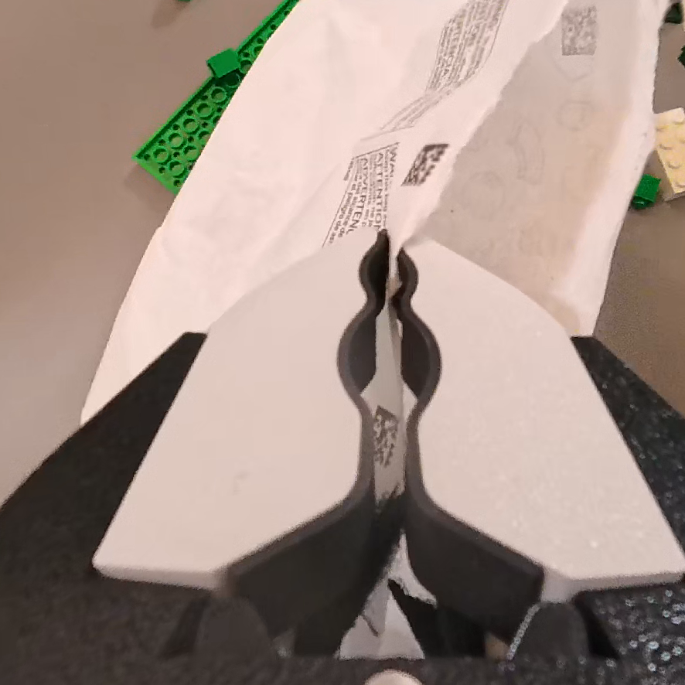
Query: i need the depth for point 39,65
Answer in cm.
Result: 24.9 centimetres
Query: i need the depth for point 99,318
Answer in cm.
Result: 23.8 centimetres
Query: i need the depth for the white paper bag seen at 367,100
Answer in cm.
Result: 18.5 centimetres
